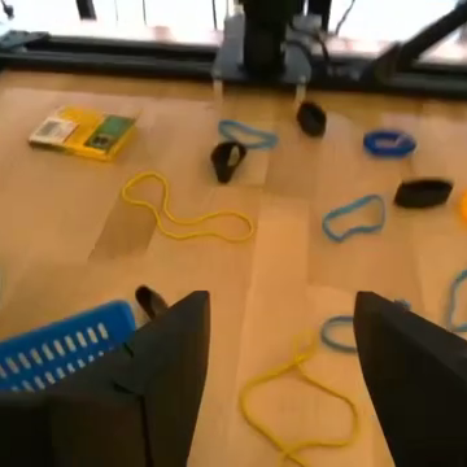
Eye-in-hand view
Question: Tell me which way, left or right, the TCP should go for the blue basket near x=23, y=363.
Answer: Left.

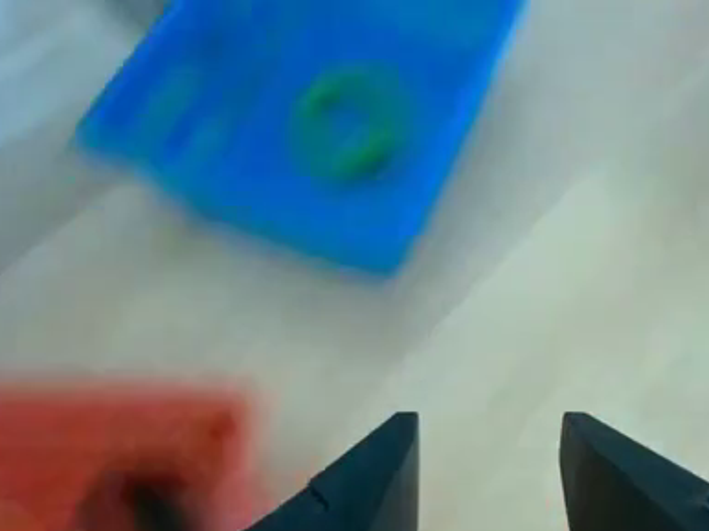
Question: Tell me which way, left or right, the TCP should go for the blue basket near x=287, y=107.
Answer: Left.

